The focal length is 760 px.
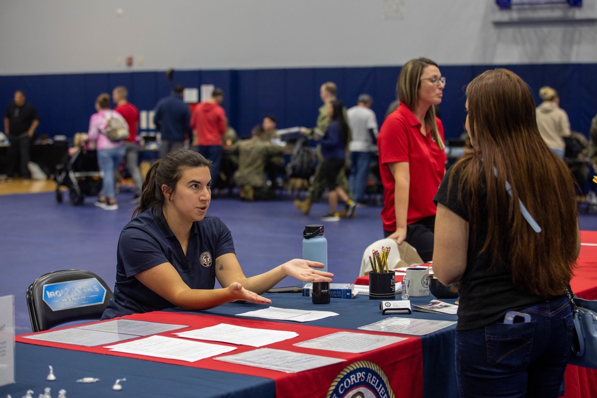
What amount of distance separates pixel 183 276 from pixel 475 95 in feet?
4.56

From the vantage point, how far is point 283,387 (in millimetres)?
1785

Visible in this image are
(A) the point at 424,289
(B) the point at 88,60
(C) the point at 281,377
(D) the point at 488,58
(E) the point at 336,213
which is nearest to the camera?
(C) the point at 281,377

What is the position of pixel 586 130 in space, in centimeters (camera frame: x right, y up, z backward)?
(469, 112, -1231)

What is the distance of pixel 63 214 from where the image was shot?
1070cm

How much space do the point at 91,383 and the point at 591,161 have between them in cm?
832

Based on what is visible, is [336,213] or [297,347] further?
[336,213]

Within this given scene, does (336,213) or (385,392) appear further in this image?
(336,213)

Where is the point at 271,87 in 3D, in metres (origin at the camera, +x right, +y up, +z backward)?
(-0.54, 2.22, -15.05)

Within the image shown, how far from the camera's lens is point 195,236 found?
2.91 meters

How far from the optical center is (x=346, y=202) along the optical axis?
406 inches

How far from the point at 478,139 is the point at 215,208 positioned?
385 inches

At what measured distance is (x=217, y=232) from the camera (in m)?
3.00

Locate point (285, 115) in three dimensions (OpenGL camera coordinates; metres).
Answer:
(-0.26, 1.64, -14.94)

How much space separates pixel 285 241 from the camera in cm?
813

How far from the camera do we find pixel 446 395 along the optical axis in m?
2.35

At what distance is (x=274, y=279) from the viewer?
280 centimetres

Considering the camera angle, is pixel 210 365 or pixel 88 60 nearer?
pixel 210 365

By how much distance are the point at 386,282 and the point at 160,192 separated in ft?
3.03

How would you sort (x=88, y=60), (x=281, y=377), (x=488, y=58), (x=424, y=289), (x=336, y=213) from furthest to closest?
(x=88, y=60)
(x=488, y=58)
(x=336, y=213)
(x=424, y=289)
(x=281, y=377)

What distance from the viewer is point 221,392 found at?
168 cm

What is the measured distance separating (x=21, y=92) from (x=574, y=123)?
35.5ft

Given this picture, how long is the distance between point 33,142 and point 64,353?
15.7 meters
